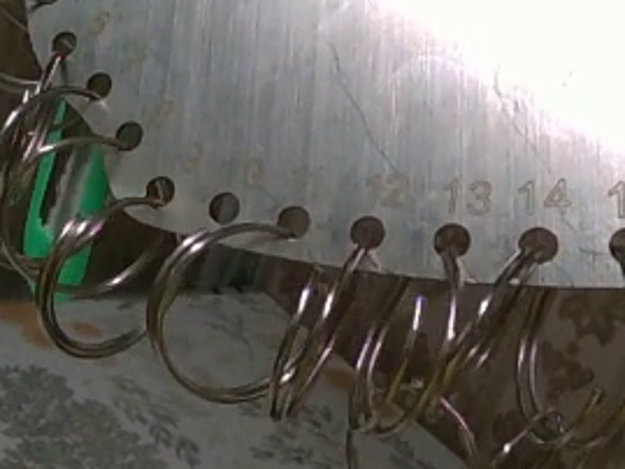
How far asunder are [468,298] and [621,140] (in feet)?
0.081

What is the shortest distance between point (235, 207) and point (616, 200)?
0.047m

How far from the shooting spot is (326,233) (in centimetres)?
11.0

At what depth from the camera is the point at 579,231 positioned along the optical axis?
10.0cm

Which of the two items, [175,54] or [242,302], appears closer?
[175,54]

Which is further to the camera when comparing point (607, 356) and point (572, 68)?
point (607, 356)

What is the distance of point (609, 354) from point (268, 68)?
1.924 feet

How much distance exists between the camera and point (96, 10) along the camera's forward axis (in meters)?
0.129

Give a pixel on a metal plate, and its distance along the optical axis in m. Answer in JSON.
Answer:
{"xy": [530, 1], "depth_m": 0.107}

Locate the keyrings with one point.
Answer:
[472, 337]

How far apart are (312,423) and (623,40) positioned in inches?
23.69

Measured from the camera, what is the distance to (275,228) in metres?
0.113

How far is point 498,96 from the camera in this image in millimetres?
106

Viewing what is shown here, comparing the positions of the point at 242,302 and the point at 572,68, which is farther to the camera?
the point at 242,302

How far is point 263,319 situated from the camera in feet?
2.699

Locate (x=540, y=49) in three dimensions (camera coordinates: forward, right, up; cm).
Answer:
(10.5, 2.6, 2.1)

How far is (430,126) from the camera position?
0.108 meters

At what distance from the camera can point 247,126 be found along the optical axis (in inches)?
4.58

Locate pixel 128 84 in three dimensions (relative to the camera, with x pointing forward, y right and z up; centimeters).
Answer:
(12.4, -2.5, 2.1)
